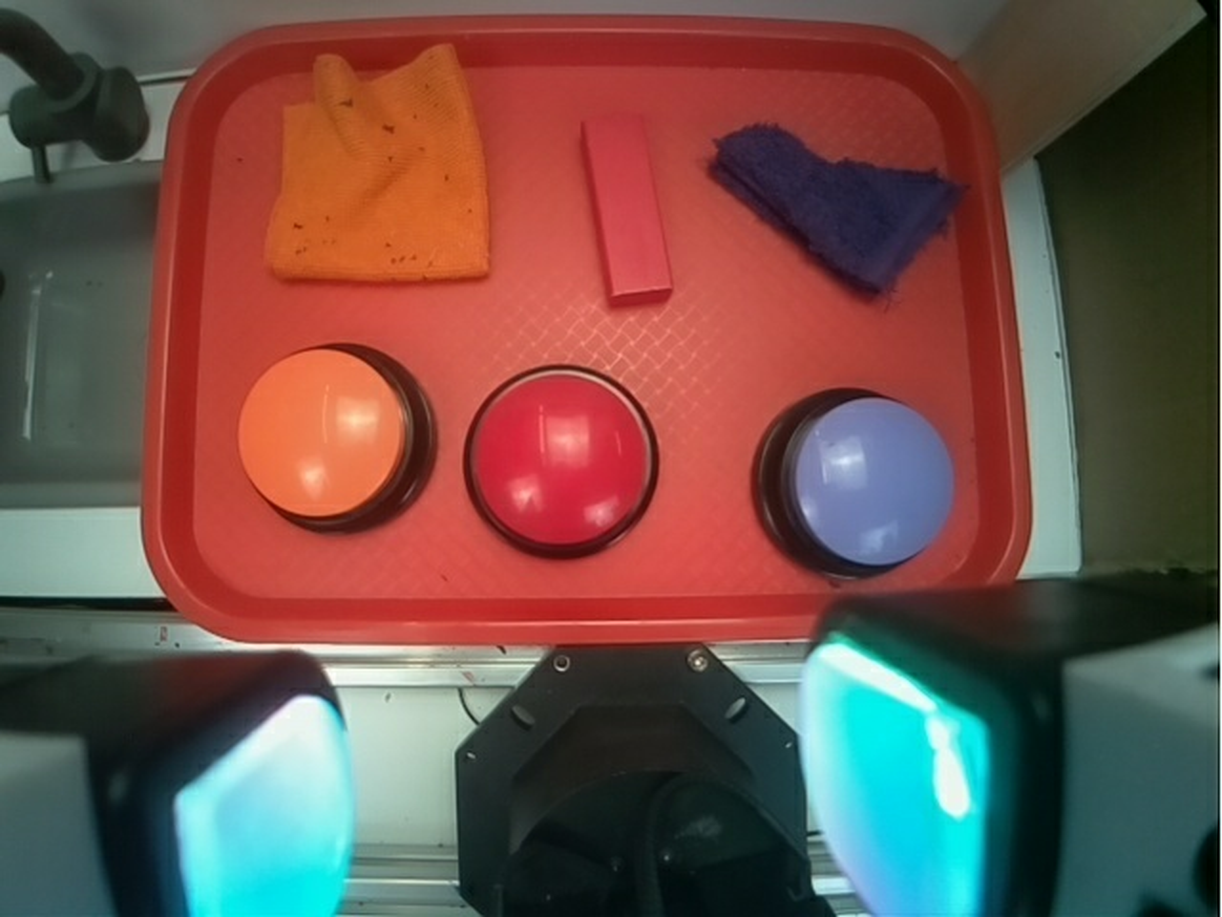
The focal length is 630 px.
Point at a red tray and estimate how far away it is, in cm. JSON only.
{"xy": [573, 595], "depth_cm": 28.4}
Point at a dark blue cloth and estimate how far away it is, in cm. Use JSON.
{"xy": [841, 201], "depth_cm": 28.3}
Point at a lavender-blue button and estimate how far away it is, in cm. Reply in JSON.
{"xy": [871, 478], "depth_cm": 25.8}
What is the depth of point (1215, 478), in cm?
22.7
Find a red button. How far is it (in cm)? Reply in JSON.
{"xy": [562, 455], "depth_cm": 25.6}
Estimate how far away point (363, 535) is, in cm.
28.5
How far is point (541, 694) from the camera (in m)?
0.265
